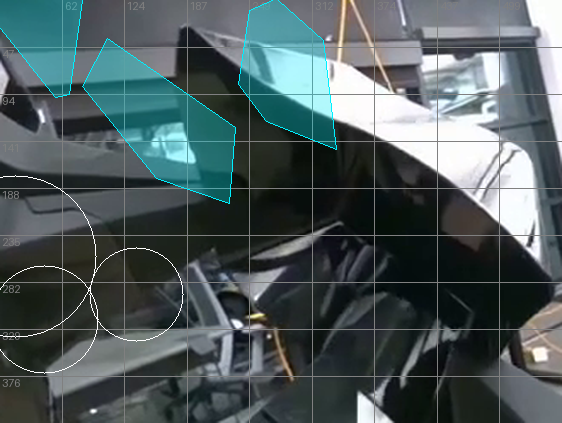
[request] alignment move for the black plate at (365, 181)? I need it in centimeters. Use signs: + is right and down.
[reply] -0.9, -3.2
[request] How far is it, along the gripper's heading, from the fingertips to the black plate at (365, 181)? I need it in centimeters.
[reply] 1.9
